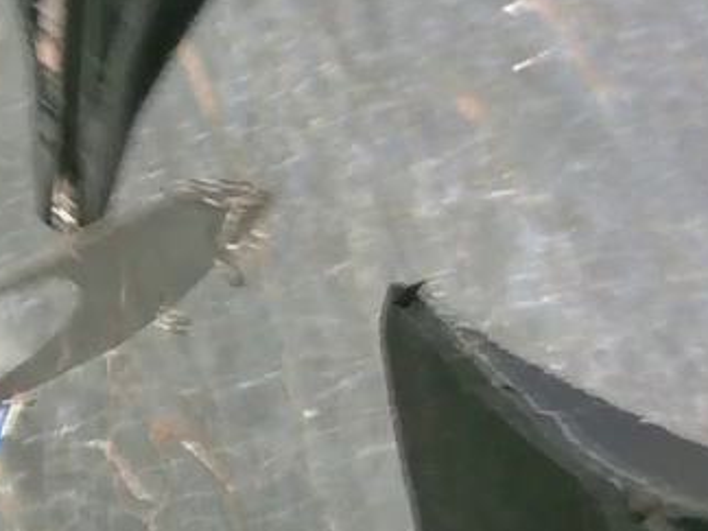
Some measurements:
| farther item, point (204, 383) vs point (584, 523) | point (204, 383) |
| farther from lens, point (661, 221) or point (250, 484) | point (661, 221) |
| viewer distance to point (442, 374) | 12.0 centimetres |
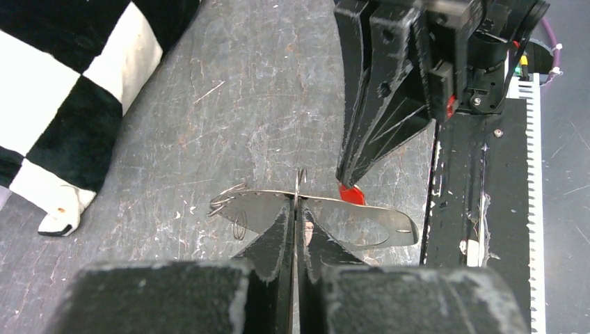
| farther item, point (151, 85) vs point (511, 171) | point (151, 85) |
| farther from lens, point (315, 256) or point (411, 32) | point (411, 32) |
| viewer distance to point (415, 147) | 43.0 centimetres |
